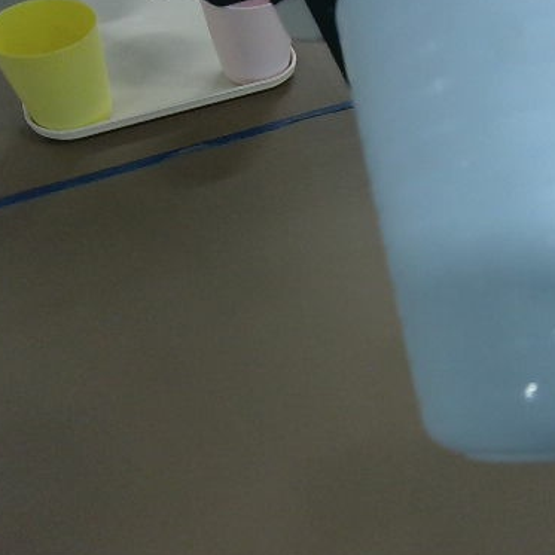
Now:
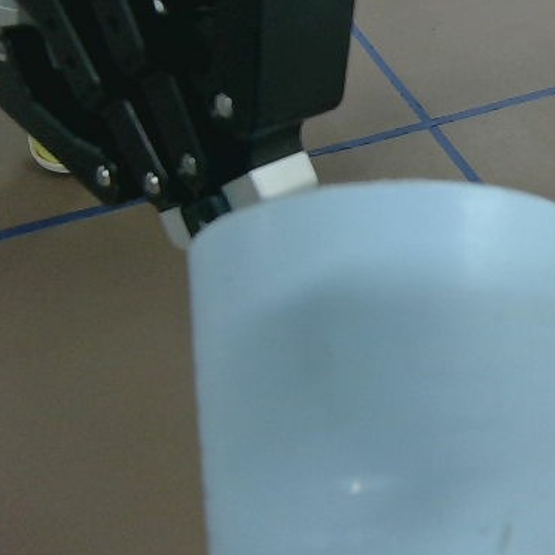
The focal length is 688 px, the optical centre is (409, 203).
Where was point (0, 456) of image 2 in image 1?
[8, 423]
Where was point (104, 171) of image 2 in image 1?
moved
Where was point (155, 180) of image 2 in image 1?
moved
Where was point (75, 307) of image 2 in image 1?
[78, 274]
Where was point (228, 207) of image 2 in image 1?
moved
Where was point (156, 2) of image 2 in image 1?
moved
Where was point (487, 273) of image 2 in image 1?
moved
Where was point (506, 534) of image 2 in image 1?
moved
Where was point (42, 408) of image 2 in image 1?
[48, 375]
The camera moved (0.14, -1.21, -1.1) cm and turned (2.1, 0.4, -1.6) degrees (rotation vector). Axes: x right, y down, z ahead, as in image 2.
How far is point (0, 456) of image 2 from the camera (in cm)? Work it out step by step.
In image 1: (8, 423)
Lens distortion: small
With the camera's turn undone = (8, 423) rotated by (-2.1, -0.4, 1.6) degrees = (-10, 441)
Parallax in y = 441 - 456 = -15 px
Pixels from centre = 441 - 203 = 238 px
Depth = (focal length * move down - pixels from centre * move ahead) / parallax = (688 * (-1.21) - 238 * (-1.1)) / (-15) = (-832.48 - (-261.8)) / (-15) = -570.68 / (-15) = 38.0 cm
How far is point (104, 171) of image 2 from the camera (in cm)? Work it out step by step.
In image 1: it moved, so can't triangulate
Estimated depth ≈ 17.8 cm
